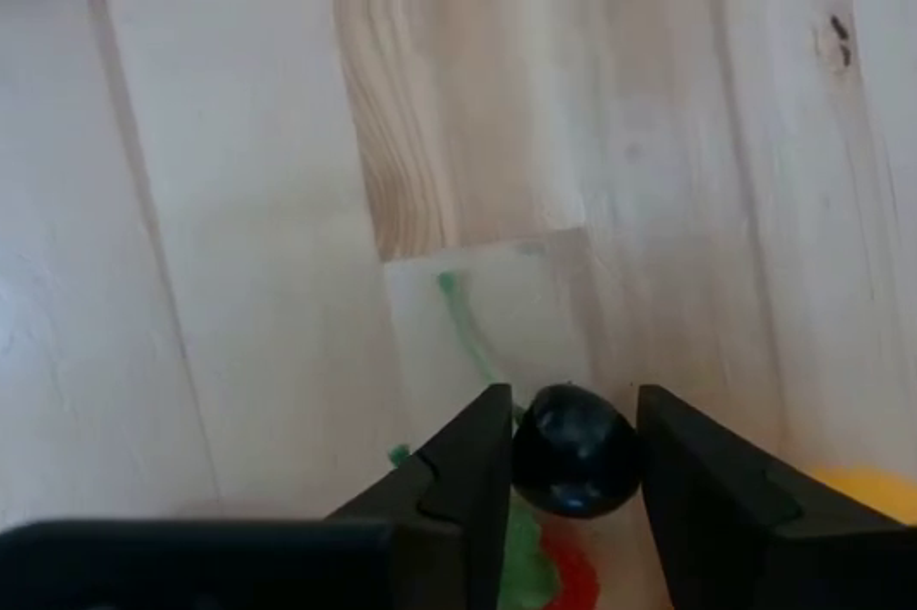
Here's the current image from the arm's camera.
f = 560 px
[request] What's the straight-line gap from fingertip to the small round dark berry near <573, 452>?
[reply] Approximately 1.4 centimetres
